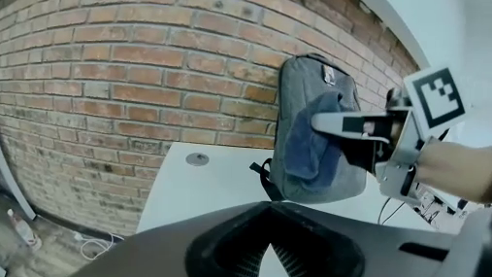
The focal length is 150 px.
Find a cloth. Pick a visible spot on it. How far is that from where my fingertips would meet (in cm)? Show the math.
Where the fingertips would meet: at (276, 199), depth ~ 11.0 cm
Cloth: at (320, 141), depth ~ 20.2 cm
Forward = object depth - fingertip depth = 20.2 - 11.0 = 9.2 cm
Right of the fingertips ~ 6.9 cm
Down from the fingertips ~ -4.0 cm
Distance = sqrt(forward**2 + right**2 + down**2) = sqrt(9.2**2 + 6.9**2 + (-4.0)**2) = 12.2 cm
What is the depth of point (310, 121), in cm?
21.3
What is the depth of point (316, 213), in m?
0.085
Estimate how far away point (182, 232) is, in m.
0.060
